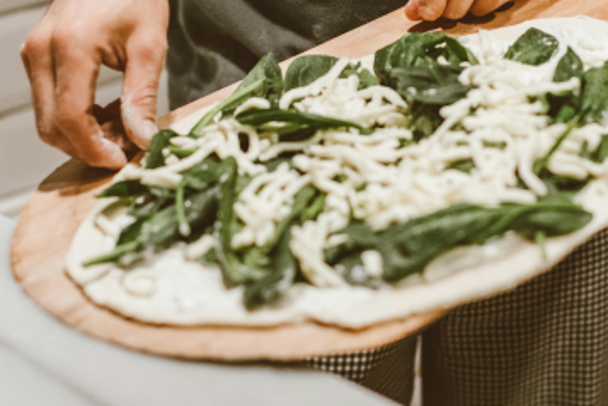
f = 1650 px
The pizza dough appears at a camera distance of 80.1 cm.
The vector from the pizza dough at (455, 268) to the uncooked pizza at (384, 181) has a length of 6.2 cm.
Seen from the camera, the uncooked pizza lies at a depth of 83.3 cm.
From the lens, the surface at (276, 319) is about 77.3 cm away.
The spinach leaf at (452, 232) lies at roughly 79.5 cm from the camera.
